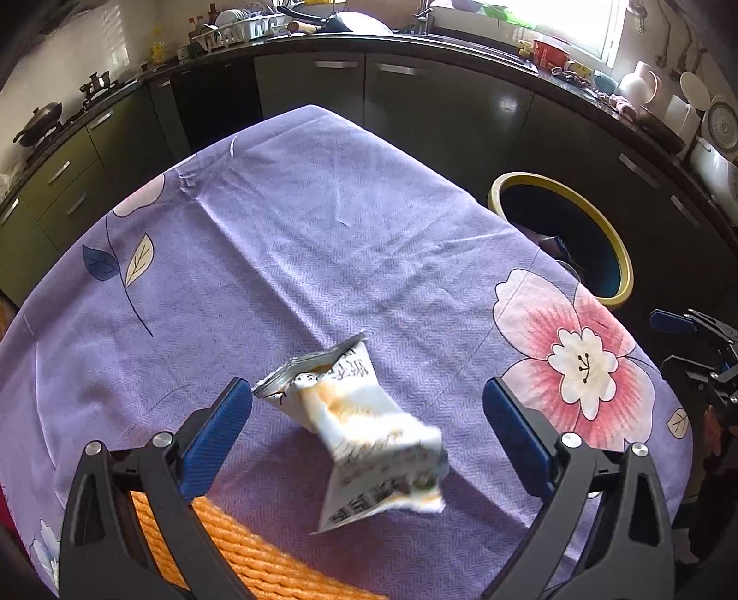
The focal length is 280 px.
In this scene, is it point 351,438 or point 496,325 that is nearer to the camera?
point 351,438

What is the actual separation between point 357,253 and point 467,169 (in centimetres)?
61.5

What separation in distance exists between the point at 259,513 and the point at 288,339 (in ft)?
0.308

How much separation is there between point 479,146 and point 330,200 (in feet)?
1.828

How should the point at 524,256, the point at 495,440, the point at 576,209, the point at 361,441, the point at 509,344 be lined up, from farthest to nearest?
the point at 576,209 > the point at 524,256 > the point at 509,344 > the point at 495,440 > the point at 361,441

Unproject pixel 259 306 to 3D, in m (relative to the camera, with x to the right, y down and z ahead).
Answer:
(-0.063, 0.003, 0.159)

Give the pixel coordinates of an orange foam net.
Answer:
(258,554)

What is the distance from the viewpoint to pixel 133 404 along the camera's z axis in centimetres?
12.0

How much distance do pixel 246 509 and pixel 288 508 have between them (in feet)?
0.071

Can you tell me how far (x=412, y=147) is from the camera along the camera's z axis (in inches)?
26.32

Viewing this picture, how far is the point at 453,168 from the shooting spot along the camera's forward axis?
26.01 inches

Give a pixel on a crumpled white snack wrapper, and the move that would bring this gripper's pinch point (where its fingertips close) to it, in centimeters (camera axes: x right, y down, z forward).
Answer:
[365, 439], offset (0.0, 1.0, -4.6)

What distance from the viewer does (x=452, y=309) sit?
16.2 centimetres

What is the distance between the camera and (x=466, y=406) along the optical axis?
0.431 feet

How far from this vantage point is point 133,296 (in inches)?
6.30

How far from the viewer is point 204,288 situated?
165 mm

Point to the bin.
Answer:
(618, 259)

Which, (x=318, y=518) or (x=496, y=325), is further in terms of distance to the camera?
(x=496, y=325)

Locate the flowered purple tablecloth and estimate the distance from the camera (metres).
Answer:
[300, 231], 0.191 metres

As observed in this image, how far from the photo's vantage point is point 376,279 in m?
0.171

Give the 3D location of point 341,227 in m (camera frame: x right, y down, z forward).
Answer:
(-0.017, -0.052, 0.194)
